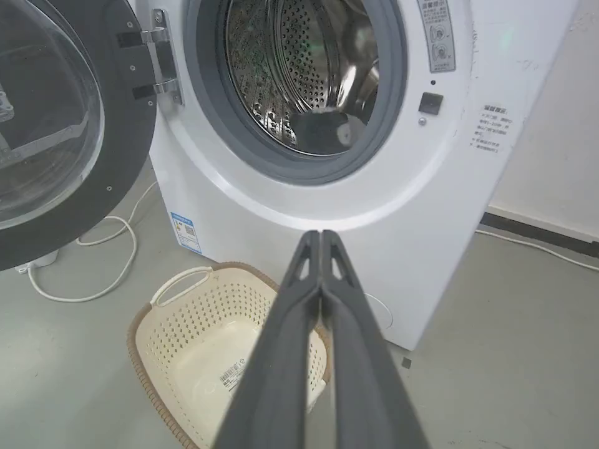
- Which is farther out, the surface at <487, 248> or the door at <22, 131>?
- The surface at <487, 248>.
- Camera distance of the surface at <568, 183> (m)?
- The depth is 0.741m.
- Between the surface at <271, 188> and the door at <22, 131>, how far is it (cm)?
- It comes to 33.8cm.
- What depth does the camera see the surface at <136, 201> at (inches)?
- Maybe 39.6in.
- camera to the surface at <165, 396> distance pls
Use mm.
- Maybe 442mm.
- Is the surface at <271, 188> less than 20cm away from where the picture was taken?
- no
